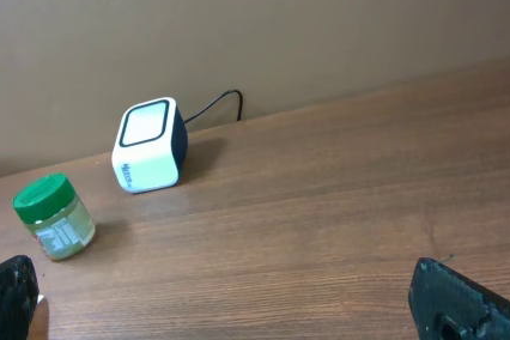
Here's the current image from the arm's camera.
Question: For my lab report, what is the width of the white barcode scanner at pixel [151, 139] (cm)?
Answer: I'd estimate 10.7 centimetres.

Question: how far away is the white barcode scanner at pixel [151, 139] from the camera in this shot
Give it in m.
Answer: The white barcode scanner at pixel [151, 139] sits about 0.523 metres away.

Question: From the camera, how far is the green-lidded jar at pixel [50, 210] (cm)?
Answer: Its depth is about 42.8 centimetres.

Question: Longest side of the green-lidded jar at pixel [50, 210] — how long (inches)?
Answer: My estimate is 3.8 inches.

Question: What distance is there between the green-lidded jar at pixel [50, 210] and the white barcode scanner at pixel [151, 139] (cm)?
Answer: 15.4 centimetres

